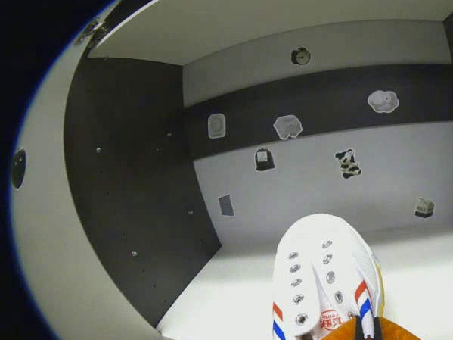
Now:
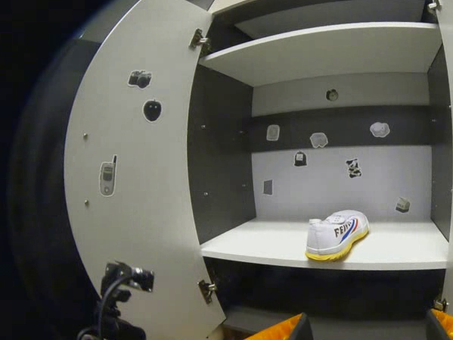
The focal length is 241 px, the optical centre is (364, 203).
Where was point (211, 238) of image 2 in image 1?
[168, 306]
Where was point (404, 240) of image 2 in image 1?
[447, 279]
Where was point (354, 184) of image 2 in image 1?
[350, 186]
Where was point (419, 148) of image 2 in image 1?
[443, 125]
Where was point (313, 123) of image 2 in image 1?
[276, 103]
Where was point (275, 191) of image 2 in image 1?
[237, 210]
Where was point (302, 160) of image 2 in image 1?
[268, 161]
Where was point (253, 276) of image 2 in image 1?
hidden
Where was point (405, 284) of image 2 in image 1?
hidden
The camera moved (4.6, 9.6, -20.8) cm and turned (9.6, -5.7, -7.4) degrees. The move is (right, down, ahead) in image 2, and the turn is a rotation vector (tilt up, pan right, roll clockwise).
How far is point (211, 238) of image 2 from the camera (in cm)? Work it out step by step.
In image 1: (168, 306)
Lens distortion: too large to triangulate
Depth ≈ 45.0 cm
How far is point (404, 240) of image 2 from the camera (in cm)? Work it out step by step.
In image 1: (447, 279)
Lens distortion: too large to triangulate
Depth ≈ 46.6 cm
